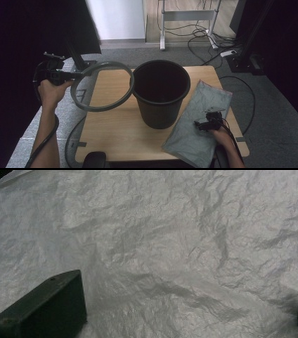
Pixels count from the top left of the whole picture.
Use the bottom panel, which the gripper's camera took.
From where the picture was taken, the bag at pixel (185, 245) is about 0.15 metres away.
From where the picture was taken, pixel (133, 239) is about 0.15 metres away.
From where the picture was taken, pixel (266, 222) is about 0.14 metres away.
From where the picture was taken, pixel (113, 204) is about 0.17 metres away.
